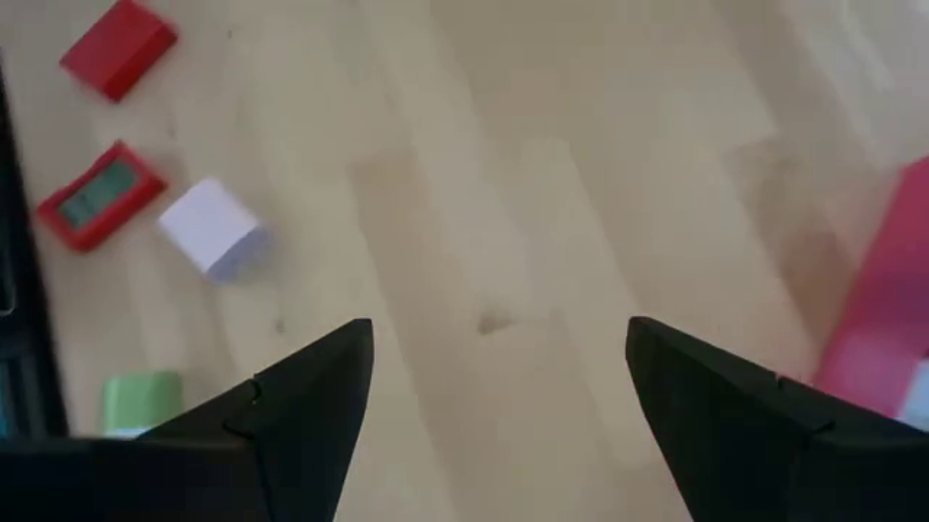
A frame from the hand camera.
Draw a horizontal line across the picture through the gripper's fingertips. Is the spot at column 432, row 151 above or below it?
above
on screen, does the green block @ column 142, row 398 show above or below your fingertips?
below
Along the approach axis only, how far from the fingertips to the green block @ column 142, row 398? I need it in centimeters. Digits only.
10.4
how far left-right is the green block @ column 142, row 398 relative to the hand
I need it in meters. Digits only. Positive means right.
-0.175
